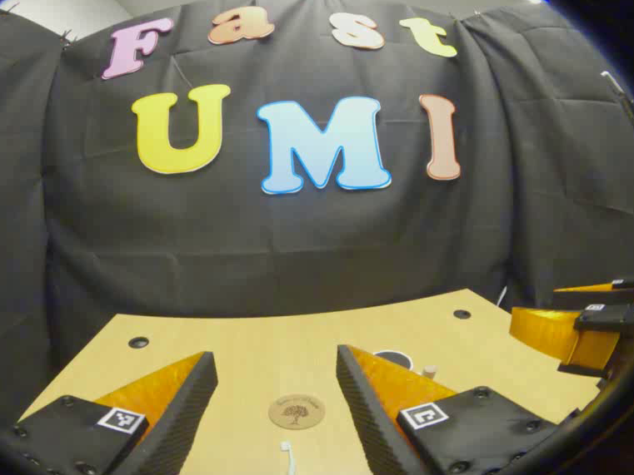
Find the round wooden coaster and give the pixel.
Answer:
(297, 411)

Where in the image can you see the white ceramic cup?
(395, 359)

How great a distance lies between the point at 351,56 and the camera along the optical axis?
0.617m

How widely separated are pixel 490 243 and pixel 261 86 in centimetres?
85.0

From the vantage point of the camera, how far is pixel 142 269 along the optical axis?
2.154ft

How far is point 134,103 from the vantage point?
0.556 meters

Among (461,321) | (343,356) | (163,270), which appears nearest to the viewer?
(343,356)

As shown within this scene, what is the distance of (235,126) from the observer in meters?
0.633

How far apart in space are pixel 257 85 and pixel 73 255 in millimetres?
852

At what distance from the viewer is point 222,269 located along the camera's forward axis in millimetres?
693

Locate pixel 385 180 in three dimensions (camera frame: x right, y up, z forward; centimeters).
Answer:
(19.1, 17.6, 70.0)

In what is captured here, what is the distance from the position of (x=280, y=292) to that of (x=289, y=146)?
1.482 feet

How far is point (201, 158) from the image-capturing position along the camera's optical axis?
2.028 ft

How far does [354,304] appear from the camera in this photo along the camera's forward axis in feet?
2.540

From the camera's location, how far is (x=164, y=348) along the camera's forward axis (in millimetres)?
505

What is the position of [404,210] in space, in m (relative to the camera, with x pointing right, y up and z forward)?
(0.258, 0.089, 0.747)

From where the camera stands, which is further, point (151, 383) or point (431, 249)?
point (431, 249)

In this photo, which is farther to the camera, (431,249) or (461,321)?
(431,249)

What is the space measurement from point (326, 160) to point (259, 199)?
0.213m
